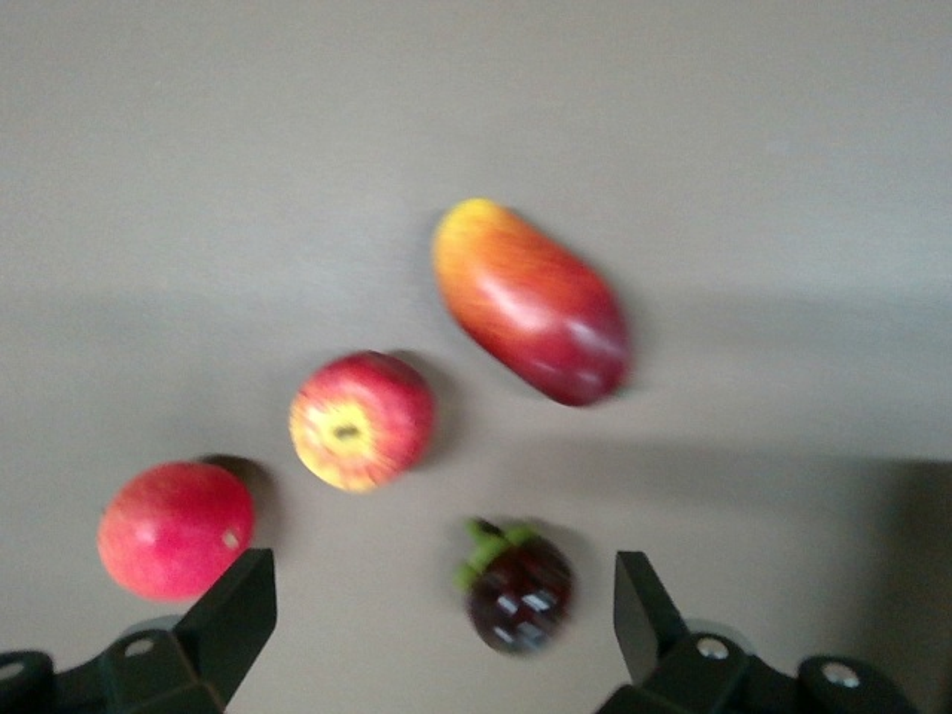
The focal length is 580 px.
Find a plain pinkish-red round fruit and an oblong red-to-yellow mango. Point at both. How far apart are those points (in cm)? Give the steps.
Plain pinkish-red round fruit: pixel (177, 530), depth ≈ 30.2 cm
Oblong red-to-yellow mango: pixel (528, 302), depth ≈ 26.4 cm
Difference in the image plane ≈ 21.6 cm
Depth difference = 30.2 - 26.4 = 3.8 cm
Distance = √(difference in the image plane² + depth difference²) = √(21.6² + 3.8²) = 21.9 cm
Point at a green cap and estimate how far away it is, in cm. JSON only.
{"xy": [485, 554], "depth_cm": 30.7}
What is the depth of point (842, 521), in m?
0.308
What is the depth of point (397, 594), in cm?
35.4
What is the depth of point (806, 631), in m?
0.318
